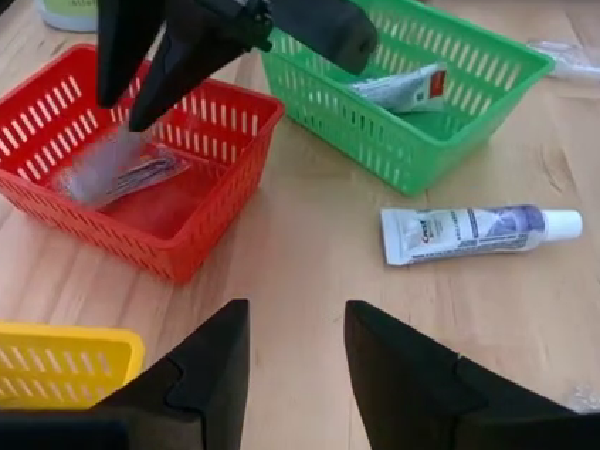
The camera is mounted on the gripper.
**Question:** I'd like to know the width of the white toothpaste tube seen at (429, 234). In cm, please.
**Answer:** That'd be about 2.4cm.

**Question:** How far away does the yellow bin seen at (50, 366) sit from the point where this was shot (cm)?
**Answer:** Looks like 18.5cm.

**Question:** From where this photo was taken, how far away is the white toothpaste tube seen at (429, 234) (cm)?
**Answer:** 25.1cm.

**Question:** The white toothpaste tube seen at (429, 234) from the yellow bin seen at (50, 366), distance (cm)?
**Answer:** It's about 19.8cm.

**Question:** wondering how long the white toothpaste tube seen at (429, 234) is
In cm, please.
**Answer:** It comes to about 10.3cm.

